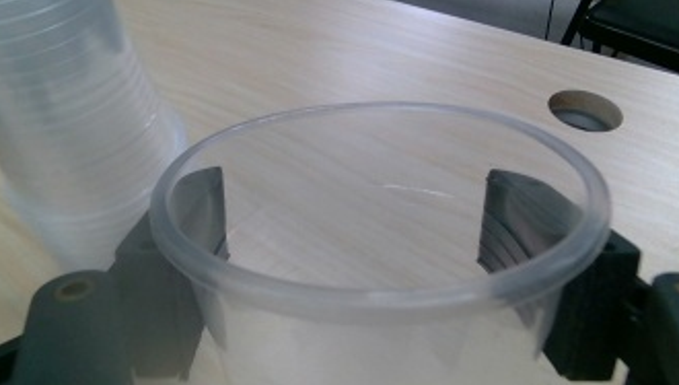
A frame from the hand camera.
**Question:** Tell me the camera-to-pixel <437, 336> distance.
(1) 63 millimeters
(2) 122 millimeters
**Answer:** (1) 63 millimeters

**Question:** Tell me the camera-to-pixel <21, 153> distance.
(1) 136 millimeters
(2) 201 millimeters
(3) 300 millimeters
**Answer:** (1) 136 millimeters

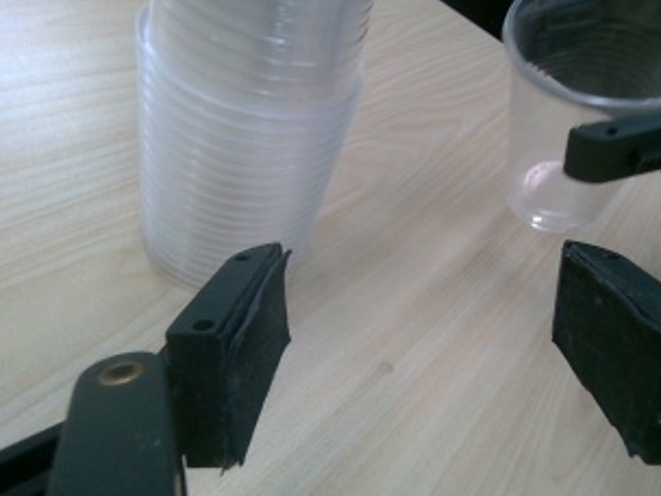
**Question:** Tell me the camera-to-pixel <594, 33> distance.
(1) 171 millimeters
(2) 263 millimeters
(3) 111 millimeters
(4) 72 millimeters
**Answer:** (1) 171 millimeters

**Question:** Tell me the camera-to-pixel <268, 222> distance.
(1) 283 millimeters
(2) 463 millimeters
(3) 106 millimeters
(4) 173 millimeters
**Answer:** (4) 173 millimeters

